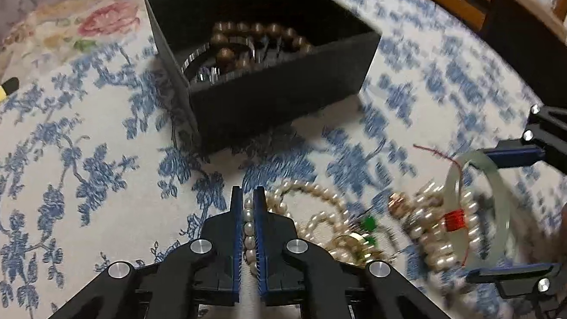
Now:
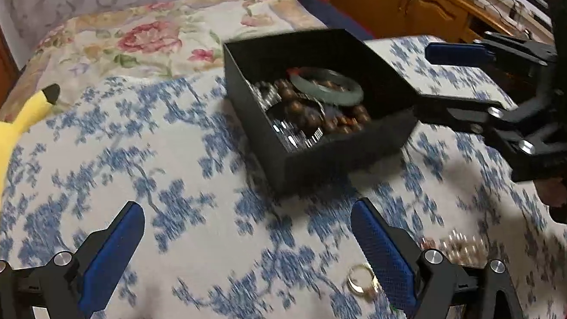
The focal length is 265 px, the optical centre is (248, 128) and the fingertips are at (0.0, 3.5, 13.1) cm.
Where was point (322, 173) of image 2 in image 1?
[256, 120]
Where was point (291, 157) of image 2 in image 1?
[195, 93]
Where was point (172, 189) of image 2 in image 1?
[96, 155]
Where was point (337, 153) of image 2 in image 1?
[262, 88]
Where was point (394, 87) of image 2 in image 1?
[339, 19]
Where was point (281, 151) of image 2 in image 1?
[185, 89]
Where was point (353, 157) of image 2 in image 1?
[287, 95]
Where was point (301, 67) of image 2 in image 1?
[236, 15]
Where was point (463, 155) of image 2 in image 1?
[435, 97]
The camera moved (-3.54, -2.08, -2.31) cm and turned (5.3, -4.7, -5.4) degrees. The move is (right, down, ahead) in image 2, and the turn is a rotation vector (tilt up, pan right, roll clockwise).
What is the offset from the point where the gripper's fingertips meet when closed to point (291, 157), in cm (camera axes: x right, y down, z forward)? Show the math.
Match in image 1: (195, 93)
Lens distortion: small
Corrected for the turn = (195, 93) rotated by (-5.3, 4.7, 5.4) degrees = (220, 114)
Disparity in x = 220 − 291 = -71 px
Pixels from centre = 220 − 248 = -28 px
Depth = (focal length × move right − pixels from centre × move ahead) / disparity = (265 × (-3.54) − (-28) × (-2.31)) / (-71) = (-938.1 − 64.68) / (-71) = -1002.78 / (-71) = 14.1 cm
Right of the camera = (x − centre x) × depth / focal length = (291 − 248) × 14.1 / 265 = 2.3 cm
Down from the camera = (y − centre y) × depth / focal length = (157 − 128) × 14.1 / 265 = 1.5 cm
From the fingertips = (right, down, depth) − fingertips = (2.3, 1.5, 14.1) − (0.0, 3.5, 13.1) = (2.3, -2.0, 1.0) cm
Would the fingertips close on that exact spot? maybe
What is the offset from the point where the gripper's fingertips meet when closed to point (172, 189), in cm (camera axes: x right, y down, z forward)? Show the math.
Match in image 1: (96, 155)
Lens distortion: too large to triangulate
Depth ≈ 18.6 cm
Right of the camera ≈ -5.6 cm
Down from the camera ≈ 4.5 cm
From the fingertips = (right, down, depth) − fingertips = (-5.6, 4.5, 18.6) − (0.0, 3.5, 13.1) = (-5.6, 1.0, 5.5) cm
Would the fingertips close on that exact spot? no
